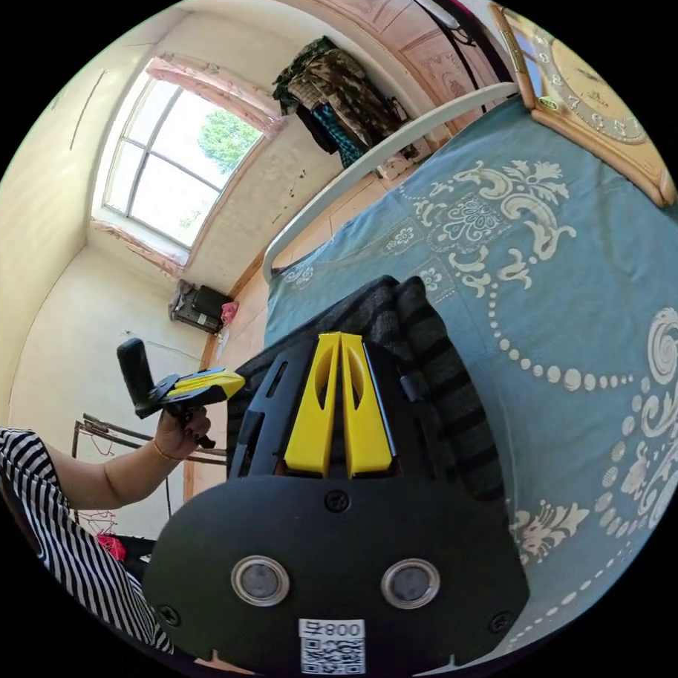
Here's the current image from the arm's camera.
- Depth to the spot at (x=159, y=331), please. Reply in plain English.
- That's 235 cm.
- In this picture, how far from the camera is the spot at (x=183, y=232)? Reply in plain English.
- Roughly 217 cm from the viewpoint.
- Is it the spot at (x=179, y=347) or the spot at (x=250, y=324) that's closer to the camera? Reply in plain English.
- The spot at (x=250, y=324) is in front.
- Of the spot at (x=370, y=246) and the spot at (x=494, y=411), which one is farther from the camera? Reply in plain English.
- That would be the spot at (x=370, y=246).
